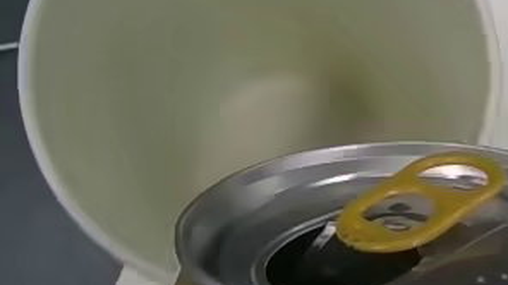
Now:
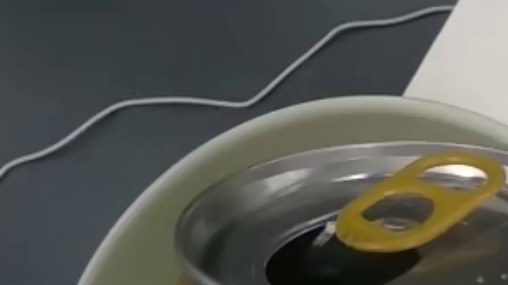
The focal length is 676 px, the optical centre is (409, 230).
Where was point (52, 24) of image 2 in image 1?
out of view
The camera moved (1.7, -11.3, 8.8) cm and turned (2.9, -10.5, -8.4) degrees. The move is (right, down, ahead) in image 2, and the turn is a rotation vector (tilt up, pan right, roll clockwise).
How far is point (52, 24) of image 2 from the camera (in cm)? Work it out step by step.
Match in image 1: out of view, so can't triangulate
Depth by eye ~ 131.7 cm
